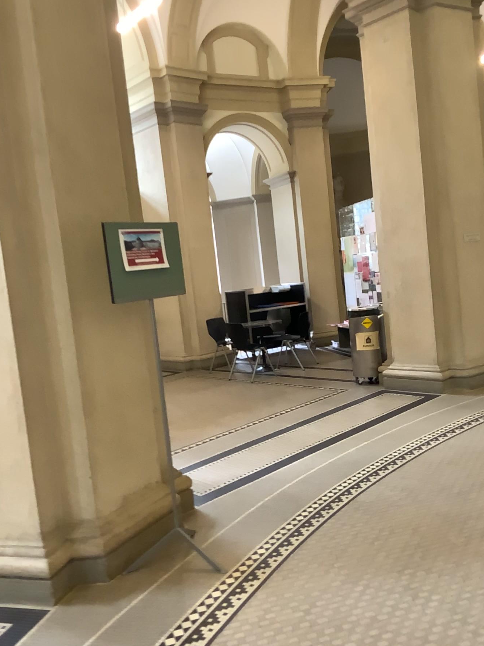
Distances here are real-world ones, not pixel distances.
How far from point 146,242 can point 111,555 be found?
5.35 feet

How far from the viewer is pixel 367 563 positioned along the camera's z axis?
9.34 ft

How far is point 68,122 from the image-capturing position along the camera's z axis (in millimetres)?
3006

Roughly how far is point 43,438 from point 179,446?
2.15 meters

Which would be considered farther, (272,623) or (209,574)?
(209,574)

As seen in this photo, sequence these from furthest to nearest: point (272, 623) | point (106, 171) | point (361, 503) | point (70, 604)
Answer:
1. point (361, 503)
2. point (106, 171)
3. point (70, 604)
4. point (272, 623)

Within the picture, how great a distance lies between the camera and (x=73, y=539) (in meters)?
3.00

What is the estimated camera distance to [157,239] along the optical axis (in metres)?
3.04

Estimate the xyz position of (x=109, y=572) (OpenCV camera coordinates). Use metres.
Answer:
(-0.69, 1.28, 2.97)

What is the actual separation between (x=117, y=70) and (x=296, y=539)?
2978 mm

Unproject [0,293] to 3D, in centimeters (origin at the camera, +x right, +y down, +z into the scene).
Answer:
(-119, -14, 282)

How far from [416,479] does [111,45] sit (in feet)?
11.0

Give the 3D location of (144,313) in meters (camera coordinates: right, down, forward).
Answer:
(-0.57, -0.06, 3.34)

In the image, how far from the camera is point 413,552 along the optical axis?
2909 mm

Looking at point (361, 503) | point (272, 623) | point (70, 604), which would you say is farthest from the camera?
point (361, 503)

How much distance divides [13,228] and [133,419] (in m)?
1.21

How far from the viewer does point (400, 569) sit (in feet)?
9.09

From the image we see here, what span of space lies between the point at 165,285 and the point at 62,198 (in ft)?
2.27

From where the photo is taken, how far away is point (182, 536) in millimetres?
3321

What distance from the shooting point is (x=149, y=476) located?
10.7 feet

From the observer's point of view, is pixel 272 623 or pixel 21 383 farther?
pixel 21 383

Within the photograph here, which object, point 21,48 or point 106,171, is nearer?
point 21,48

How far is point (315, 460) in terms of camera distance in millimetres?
4404
